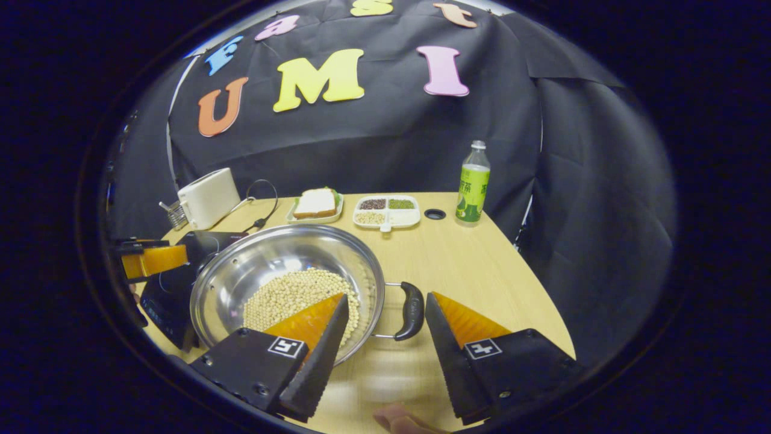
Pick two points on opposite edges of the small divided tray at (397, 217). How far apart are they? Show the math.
Real size ≈ 16.2 cm
Opposite edges: (353, 213), (420, 213)
Size in the image = 420 - 353 = 67 px
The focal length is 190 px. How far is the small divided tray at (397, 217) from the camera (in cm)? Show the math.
Depth = focal length × real size / size in the image = 190 × 16.2 / 67 = 45.9 cm
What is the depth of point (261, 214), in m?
0.49
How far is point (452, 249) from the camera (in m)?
0.35
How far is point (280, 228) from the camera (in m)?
0.28
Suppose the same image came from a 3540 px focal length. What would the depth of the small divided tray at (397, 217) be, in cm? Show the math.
Depth = focal length × real size / size in the image = 3540 × 16.2 / 67 = 855.9 cm
